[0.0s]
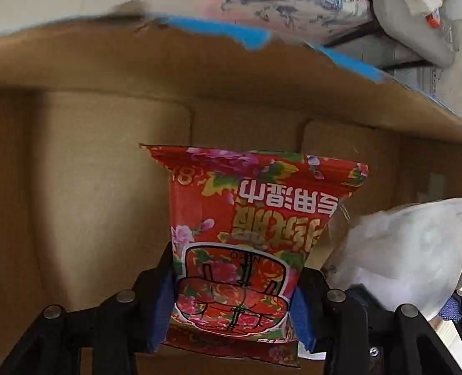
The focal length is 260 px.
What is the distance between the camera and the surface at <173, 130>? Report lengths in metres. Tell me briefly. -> Depth: 0.169 m.
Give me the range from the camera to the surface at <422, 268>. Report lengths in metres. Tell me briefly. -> Looks like 0.096 m.
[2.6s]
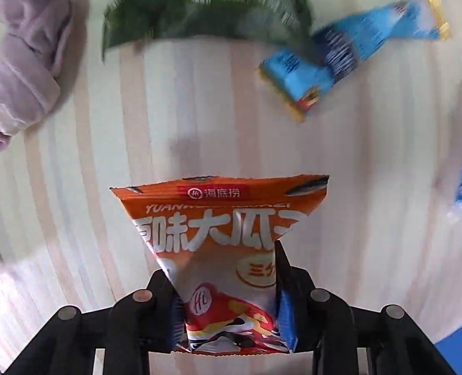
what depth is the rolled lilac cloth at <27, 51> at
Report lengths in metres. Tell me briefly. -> Somewhere near 0.094 m.
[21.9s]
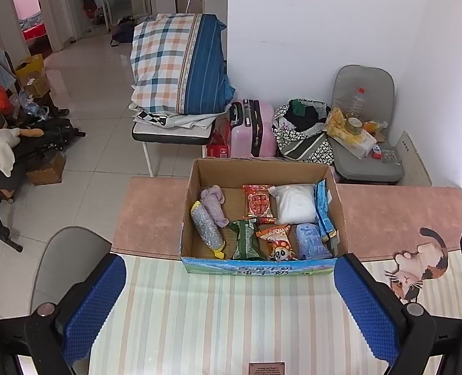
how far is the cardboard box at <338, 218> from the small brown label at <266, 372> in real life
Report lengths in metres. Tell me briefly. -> Looks like 0.363 m.
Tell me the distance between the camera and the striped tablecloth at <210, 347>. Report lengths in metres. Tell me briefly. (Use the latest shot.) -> The depth is 0.444 m.
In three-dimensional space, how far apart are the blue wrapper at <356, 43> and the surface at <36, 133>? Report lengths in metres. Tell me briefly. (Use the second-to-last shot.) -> Straight line: 0.178 m.
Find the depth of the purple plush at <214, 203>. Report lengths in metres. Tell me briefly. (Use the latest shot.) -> Approximately 0.593 m.
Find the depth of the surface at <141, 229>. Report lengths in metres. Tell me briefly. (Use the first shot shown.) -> Roughly 0.184 m from the viewpoint.
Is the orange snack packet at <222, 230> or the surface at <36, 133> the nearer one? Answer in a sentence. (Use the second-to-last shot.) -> It looks like the orange snack packet at <222, 230> is nearer.
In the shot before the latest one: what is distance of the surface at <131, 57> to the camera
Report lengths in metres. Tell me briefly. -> It's roughly 0.103 m from the lens.
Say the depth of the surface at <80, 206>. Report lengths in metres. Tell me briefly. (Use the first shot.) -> 0.168 m.
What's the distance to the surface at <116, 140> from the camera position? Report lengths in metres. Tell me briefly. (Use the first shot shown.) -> About 0.162 m from the camera.
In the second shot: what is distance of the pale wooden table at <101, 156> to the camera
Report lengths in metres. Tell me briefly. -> I'd estimate 0.114 m.
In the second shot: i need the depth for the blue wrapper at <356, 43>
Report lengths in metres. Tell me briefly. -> 0.107 m.
